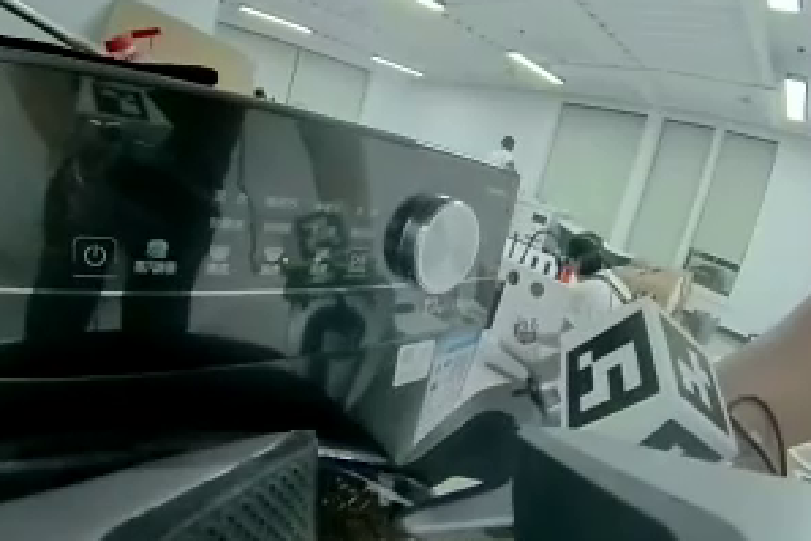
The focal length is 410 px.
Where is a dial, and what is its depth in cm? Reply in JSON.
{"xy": [431, 246], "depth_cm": 25.6}
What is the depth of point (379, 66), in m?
5.712
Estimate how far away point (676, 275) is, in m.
3.952
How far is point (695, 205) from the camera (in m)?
4.540
